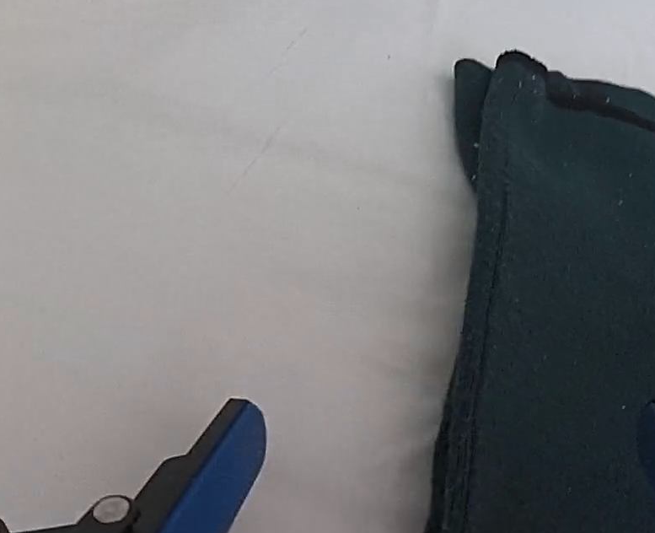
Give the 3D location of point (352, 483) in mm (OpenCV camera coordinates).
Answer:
(5, 59, 132)

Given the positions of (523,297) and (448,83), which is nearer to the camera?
(523,297)

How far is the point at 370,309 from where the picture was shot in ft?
0.542

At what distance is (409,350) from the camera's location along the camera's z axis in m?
0.158

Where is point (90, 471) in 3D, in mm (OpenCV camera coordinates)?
(-69, 56, 125)

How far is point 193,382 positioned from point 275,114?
0.122 metres

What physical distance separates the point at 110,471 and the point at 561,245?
168 millimetres

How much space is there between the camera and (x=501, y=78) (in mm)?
232

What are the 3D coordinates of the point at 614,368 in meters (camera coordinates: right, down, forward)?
(0.093, 0.035, 0.148)

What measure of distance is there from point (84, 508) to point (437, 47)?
27.2 centimetres

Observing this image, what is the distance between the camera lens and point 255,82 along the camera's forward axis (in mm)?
228

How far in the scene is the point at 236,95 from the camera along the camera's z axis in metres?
0.220

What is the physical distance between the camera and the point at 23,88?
0.211 metres

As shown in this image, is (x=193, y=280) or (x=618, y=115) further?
(x=618, y=115)

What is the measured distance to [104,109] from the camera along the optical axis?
0.207 metres

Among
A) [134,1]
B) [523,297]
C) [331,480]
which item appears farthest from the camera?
[134,1]

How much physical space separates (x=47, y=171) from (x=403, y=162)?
148 mm

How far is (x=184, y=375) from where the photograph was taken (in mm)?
145

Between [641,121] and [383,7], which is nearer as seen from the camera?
[641,121]

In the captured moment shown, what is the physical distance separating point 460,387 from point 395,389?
1.9 centimetres

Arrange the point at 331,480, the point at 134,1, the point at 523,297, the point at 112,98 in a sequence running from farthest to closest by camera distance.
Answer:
1. the point at 134,1
2. the point at 112,98
3. the point at 523,297
4. the point at 331,480

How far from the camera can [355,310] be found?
0.540 feet

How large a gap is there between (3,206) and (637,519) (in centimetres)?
24.4
